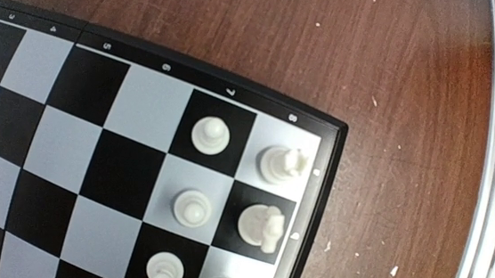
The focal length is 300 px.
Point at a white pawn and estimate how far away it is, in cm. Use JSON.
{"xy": [211, 132], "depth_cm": 12.6}
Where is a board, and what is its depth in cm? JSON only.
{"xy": [76, 112], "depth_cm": 12.0}
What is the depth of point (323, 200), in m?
0.142
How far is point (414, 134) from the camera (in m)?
0.174
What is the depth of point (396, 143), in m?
0.170
